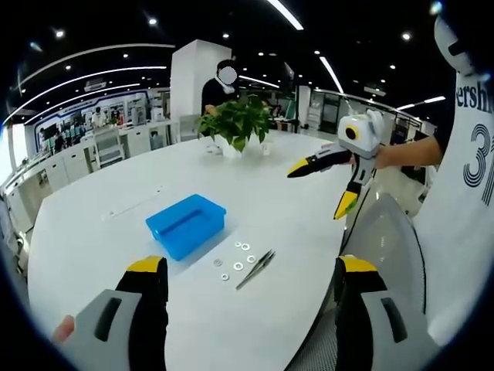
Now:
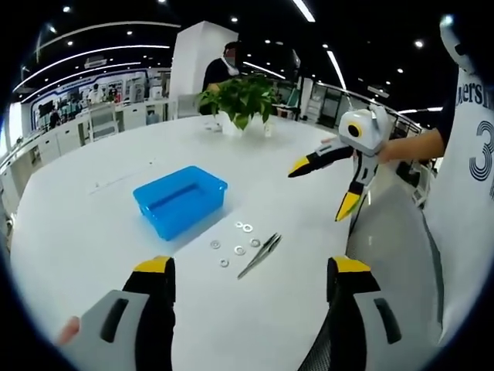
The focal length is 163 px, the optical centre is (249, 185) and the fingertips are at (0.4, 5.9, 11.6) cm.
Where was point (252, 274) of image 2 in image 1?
[249, 286]
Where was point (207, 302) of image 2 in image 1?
[210, 310]
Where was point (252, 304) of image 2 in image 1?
[248, 310]
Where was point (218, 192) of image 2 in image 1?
[219, 216]
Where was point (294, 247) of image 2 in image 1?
[287, 261]
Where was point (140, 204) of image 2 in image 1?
[152, 230]
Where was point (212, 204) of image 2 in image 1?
[214, 227]
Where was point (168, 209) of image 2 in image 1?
[177, 234]
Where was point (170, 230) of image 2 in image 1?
[179, 252]
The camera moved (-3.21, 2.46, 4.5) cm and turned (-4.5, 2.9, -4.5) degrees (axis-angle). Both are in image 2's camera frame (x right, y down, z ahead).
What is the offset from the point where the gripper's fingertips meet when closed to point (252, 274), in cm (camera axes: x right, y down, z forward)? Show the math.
Same point in image 1: (249, 286)
Lens distortion: too large to triangulate
Depth by eye ≈ 22.4 cm
Right of the camera ≈ 0.5 cm
Down from the camera ≈ 13.6 cm
Offset = (right, down, depth) − fingertips = (0.5, 13.6, 22.4) − (0.4, 5.9, 11.6) = (0.1, 7.7, 10.8) cm
Between the fingers? no
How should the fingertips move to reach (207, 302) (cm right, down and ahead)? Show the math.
Same point in image 1: (210, 310)
Lens distortion: too large to triangulate
Depth by eye ≈ 17.4 cm
Right of the camera ≈ -5.7 cm
Down from the camera ≈ 15.8 cm
Offset = (right, down, depth) − fingertips = (-5.7, 15.8, 17.4) − (0.4, 5.9, 11.6) = (-6.1, 9.9, 5.8) cm
Between the fingers? no
